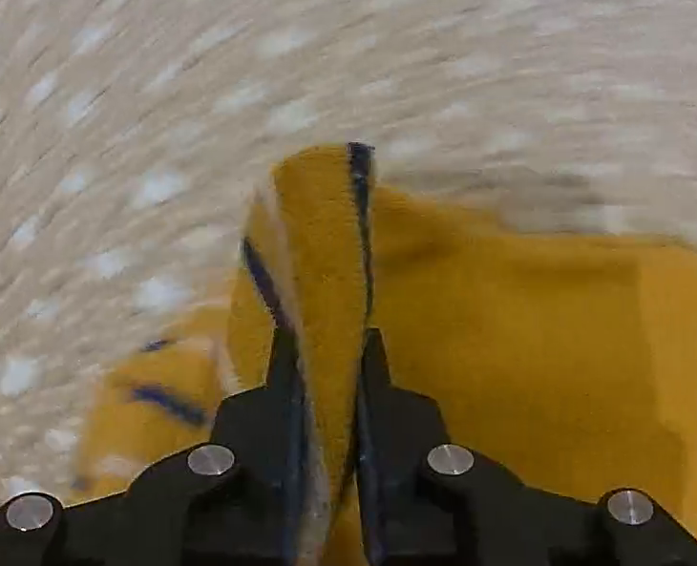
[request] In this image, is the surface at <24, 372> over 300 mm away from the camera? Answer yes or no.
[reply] no
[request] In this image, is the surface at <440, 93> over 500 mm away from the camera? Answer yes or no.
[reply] no
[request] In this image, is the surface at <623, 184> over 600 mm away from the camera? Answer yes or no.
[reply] no
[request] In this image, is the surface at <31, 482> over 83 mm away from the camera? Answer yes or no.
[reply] yes
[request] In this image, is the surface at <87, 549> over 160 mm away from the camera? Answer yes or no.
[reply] no
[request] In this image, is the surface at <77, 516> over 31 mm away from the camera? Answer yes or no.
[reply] yes
